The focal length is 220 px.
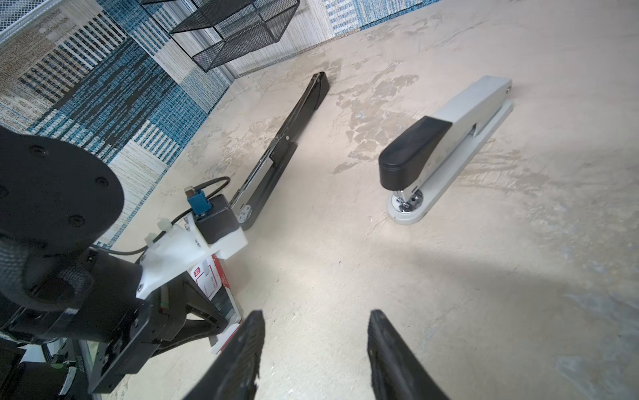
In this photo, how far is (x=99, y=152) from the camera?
1.902 ft

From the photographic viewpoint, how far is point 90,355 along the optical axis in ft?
1.19

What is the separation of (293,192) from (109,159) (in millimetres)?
592

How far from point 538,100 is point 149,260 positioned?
378 mm

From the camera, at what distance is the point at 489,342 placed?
14.6 cm

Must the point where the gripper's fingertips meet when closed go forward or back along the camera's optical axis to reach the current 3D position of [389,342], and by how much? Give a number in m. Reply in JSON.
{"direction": "back", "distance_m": 0.020}

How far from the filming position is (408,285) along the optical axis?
0.609 feet

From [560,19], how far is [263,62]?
2.168ft

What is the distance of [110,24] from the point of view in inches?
22.49

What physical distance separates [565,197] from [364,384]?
19.6 cm

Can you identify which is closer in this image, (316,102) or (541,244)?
(541,244)

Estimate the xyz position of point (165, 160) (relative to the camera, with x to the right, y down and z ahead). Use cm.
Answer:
(-46.4, -10.5, 69.5)

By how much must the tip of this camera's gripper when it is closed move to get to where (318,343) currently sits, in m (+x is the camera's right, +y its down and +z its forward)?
(0.003, 0.071, 0.104)

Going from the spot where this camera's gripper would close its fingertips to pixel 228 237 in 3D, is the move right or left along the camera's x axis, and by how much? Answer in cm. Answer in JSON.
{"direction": "left", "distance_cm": 7.8}

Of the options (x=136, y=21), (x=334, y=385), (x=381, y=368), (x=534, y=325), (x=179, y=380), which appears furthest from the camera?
(x=136, y=21)

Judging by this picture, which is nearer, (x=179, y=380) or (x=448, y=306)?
(x=448, y=306)

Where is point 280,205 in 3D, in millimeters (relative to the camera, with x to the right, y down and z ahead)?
(-50, 12, 318)

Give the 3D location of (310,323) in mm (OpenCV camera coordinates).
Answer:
(-5, 111, 210)

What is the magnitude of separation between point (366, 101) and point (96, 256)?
0.34 meters

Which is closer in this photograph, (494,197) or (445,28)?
(494,197)

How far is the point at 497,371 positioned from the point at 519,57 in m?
0.28

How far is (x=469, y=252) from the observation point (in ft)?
0.58

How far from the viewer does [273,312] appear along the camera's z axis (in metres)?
0.24

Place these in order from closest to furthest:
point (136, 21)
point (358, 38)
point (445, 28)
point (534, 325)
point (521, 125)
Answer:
point (534, 325) → point (521, 125) → point (445, 28) → point (358, 38) → point (136, 21)

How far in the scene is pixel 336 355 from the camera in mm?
186

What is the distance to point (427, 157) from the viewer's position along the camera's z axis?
0.18 metres

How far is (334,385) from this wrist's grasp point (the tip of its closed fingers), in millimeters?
121
